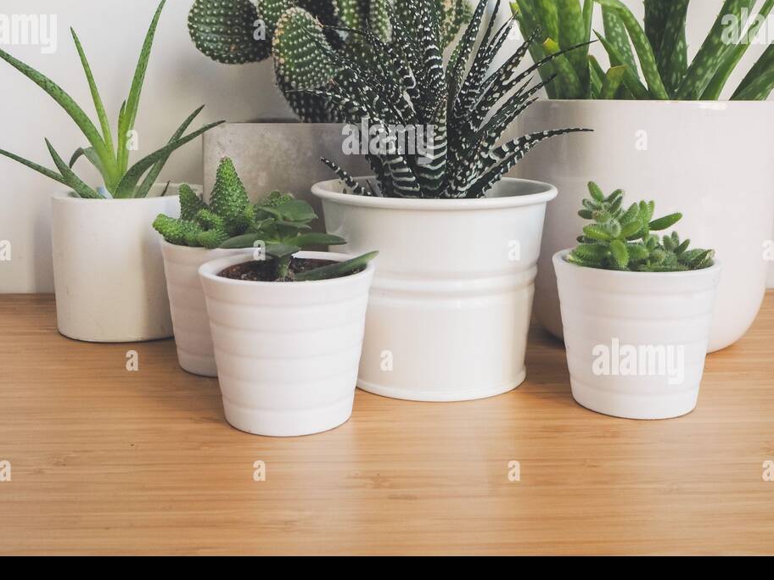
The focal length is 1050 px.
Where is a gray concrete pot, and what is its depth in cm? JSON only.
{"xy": [278, 156], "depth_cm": 56.6}
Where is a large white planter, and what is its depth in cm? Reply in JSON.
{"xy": [670, 175], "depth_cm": 50.9}
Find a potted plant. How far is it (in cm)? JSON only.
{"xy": [441, 205], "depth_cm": 45.7}
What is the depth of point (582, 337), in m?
0.458
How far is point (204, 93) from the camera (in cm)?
62.9
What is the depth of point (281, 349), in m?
0.425
